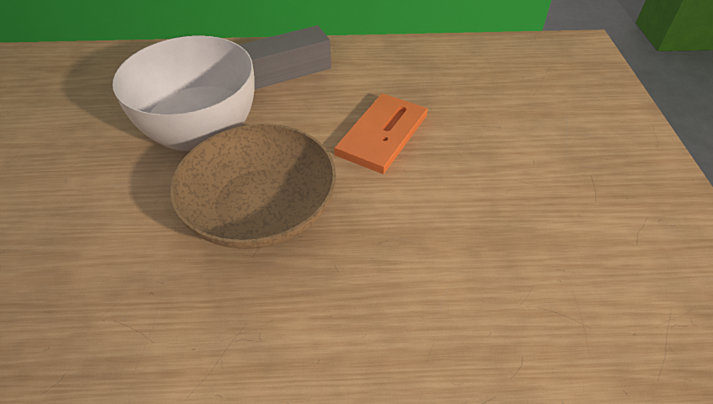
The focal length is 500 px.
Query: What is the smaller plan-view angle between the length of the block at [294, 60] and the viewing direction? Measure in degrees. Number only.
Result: 65
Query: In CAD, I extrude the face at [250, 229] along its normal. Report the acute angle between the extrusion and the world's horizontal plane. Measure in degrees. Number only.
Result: 90
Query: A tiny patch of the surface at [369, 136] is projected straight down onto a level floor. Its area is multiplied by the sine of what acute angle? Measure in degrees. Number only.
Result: 90
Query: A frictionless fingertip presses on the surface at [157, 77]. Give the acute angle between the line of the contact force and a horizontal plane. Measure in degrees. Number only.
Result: 18
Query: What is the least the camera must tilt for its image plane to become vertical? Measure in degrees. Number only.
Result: 49
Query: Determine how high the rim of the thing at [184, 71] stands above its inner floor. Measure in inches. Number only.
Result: 2.2
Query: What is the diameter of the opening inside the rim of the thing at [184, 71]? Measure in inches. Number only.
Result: 5.3
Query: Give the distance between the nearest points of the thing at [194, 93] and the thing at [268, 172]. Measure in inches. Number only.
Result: 0.4
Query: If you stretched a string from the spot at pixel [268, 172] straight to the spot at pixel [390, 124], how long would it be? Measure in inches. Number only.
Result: 5.5
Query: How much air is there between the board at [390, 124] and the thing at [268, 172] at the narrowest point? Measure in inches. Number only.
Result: 1.2
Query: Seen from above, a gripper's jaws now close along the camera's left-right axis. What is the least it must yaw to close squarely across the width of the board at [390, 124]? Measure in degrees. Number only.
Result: 30
